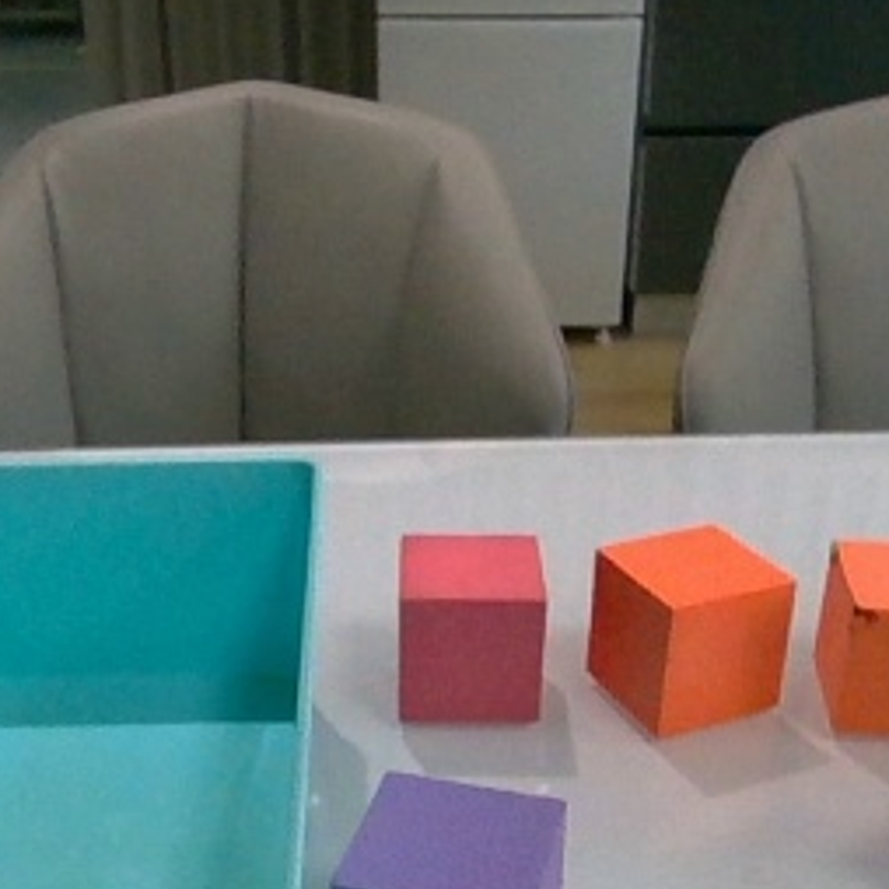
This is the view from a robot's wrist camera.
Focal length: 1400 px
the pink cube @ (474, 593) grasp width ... 6 cm
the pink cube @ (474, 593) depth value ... 56 cm
